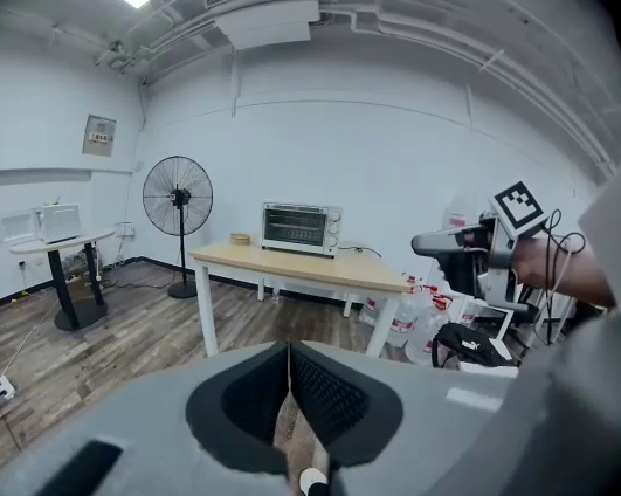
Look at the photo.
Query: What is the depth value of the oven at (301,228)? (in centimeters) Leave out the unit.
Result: 91.6
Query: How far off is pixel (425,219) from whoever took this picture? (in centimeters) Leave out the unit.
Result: 163.4
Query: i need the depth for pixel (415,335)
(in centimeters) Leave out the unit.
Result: 120.3
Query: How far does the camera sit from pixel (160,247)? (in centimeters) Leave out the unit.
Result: 205.0
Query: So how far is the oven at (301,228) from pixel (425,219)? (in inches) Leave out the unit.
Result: 55.4
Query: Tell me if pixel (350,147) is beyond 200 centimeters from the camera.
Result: No.
